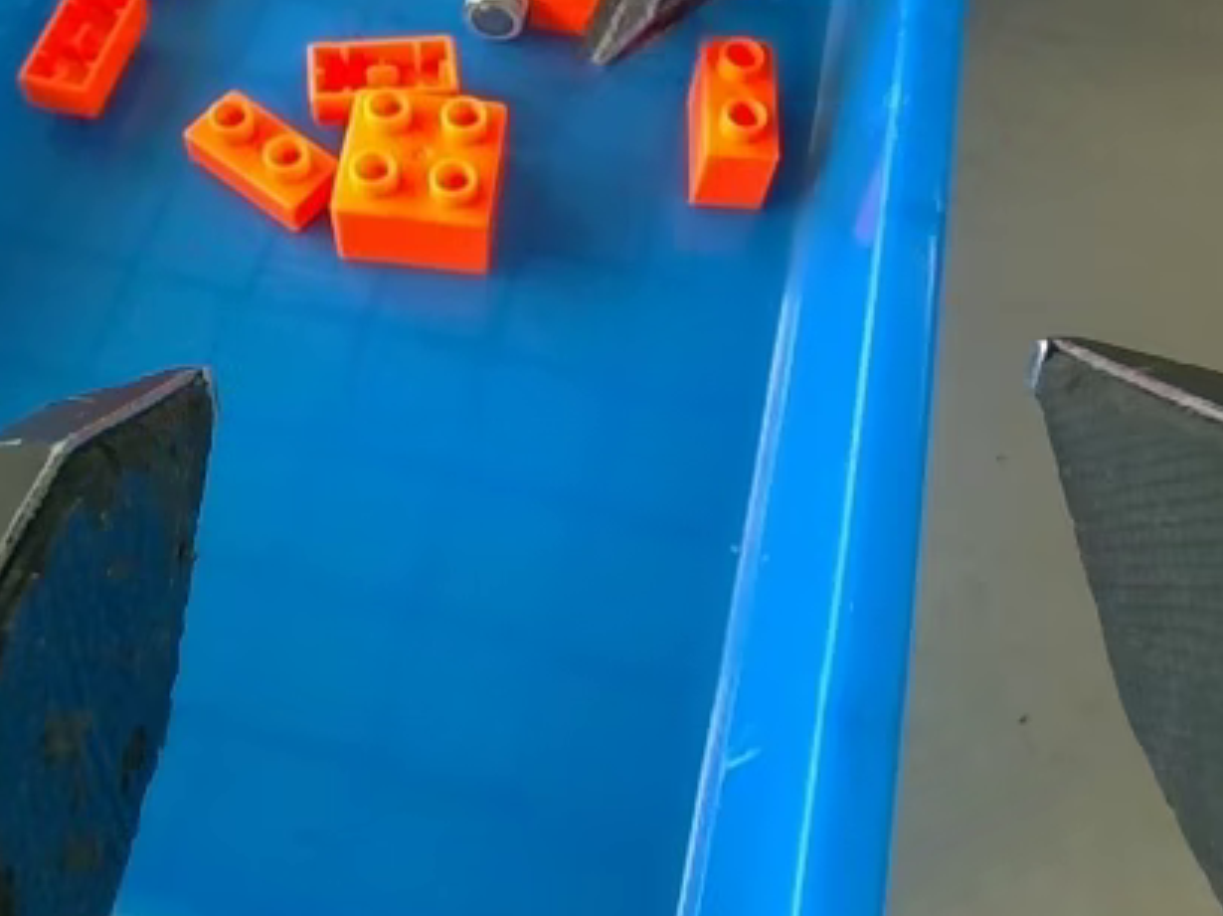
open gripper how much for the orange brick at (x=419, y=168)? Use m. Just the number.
0.030
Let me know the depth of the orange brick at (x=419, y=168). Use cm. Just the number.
22.3
